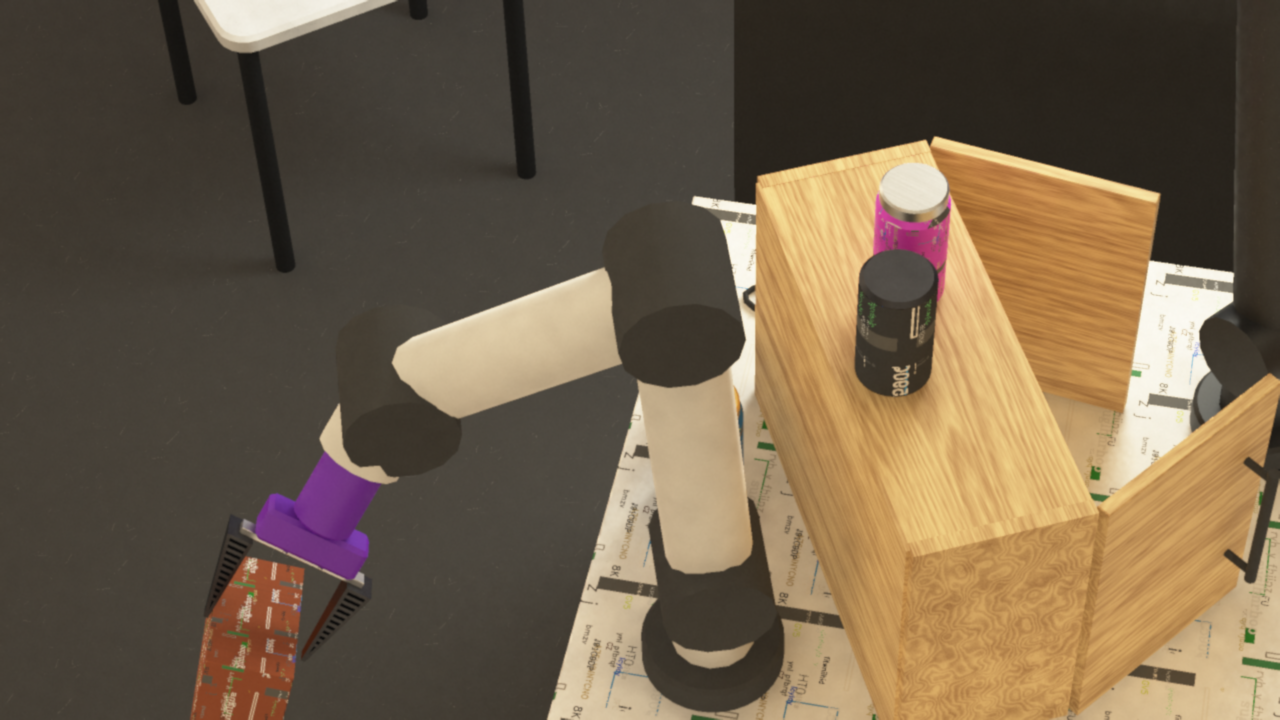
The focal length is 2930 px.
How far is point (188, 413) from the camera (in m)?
3.991
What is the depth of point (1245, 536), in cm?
265.4
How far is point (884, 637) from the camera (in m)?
2.539
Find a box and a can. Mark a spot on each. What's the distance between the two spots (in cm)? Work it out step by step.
Box: pixel (250, 645), depth ~ 251.4 cm
Can: pixel (895, 322), depth ~ 240.9 cm
Gap across the image ~ 61.0 cm
Depth gap = 251.4 - 240.9 = 10.5 cm
Total distance = sqrt(gap across the image**2 + depth gap**2) = sqrt(61.0**2 + 10.5**2) = 61.9 cm
